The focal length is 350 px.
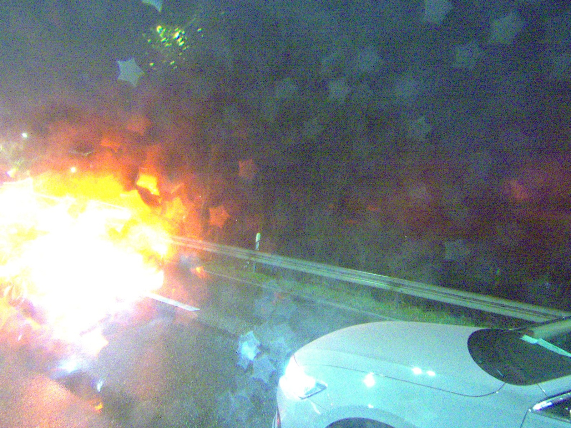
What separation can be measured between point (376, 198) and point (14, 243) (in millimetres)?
12184

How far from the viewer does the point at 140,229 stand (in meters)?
4.92

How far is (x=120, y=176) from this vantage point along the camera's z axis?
21946 mm

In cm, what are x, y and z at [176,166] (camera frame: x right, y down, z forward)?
(-541, -228, 1736)

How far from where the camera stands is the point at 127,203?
20.9m

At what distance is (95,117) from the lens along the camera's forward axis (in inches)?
1554

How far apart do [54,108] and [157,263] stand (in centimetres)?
3656

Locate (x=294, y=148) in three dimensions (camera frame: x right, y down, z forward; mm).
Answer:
(316, -2377, 13313)

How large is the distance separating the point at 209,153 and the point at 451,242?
18082 millimetres

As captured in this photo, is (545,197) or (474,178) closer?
(545,197)

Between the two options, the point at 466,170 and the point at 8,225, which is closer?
the point at 8,225

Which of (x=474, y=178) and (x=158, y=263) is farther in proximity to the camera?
(x=474, y=178)

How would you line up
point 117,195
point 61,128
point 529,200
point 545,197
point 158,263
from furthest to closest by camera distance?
1. point 61,128
2. point 117,195
3. point 529,200
4. point 545,197
5. point 158,263

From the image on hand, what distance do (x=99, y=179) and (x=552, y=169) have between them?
23690 millimetres

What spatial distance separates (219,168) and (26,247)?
13683 millimetres

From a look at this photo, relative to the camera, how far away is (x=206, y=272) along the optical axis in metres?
9.95

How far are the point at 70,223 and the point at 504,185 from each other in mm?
14515

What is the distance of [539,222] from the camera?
12.9 m

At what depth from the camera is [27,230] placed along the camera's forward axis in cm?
439

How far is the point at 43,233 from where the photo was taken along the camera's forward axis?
4237 mm

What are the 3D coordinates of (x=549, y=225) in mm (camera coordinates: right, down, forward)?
(9891, 408, 13527)

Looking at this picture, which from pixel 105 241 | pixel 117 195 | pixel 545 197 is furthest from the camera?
pixel 117 195

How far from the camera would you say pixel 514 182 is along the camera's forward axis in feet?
45.3
